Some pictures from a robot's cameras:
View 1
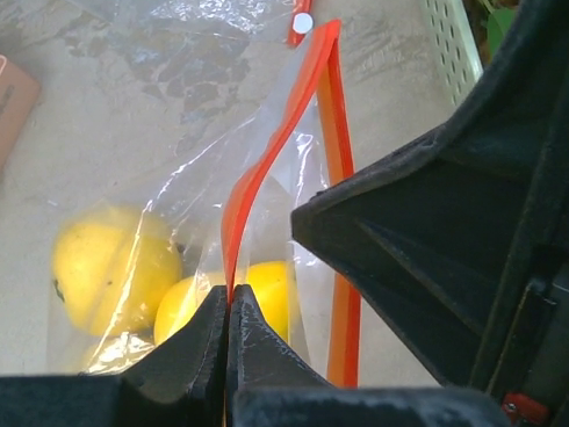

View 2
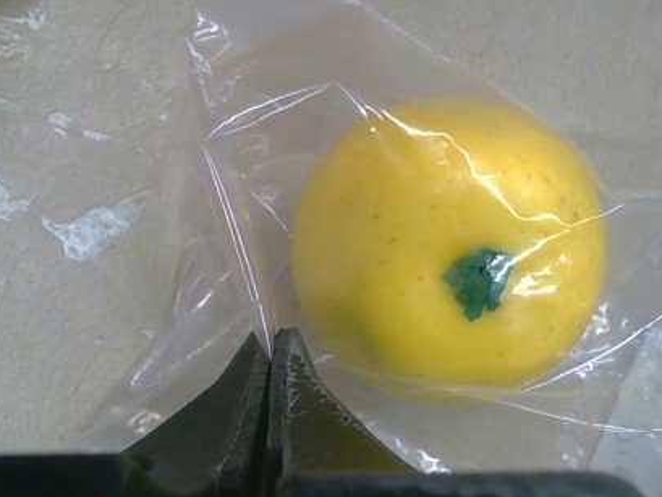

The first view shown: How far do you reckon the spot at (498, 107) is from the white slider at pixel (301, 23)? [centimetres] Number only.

29.1

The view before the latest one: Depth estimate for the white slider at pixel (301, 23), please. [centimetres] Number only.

34.0

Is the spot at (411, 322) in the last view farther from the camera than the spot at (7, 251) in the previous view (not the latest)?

no

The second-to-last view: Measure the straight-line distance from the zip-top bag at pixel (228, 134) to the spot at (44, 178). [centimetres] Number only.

15.3

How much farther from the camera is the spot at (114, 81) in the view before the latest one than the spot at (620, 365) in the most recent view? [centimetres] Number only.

12.9

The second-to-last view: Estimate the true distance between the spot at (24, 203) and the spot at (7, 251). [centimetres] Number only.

3.9

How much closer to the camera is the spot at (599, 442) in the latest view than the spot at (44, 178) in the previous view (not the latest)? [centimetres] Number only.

12.2

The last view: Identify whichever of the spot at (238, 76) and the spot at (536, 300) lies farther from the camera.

spot at (238, 76)

